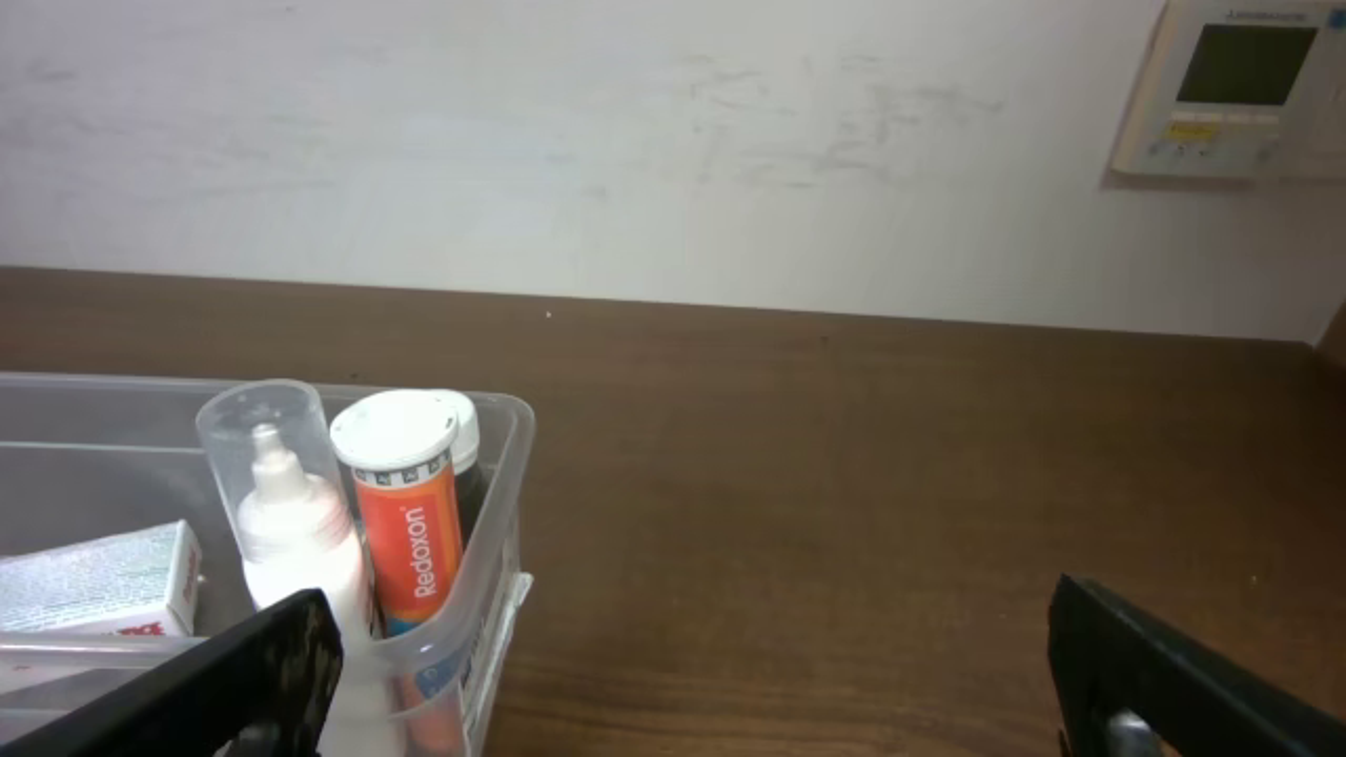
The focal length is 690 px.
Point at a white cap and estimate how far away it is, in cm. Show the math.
Pixel: (394, 430)
Edges: (334, 442), (457, 417)
Size in pixels = sqrt((457 - 334)^2 + (442 - 417)^2) = 126 px
Physical size ≈ 3.3 cm
Depth = focal length * physical size / size in pixels = 690 * 3.3 / 126 = 18.1 cm
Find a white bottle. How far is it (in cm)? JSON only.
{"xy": [301, 547], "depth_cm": 18.6}
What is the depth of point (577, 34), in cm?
53.0
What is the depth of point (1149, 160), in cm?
53.4
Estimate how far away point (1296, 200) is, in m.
0.55
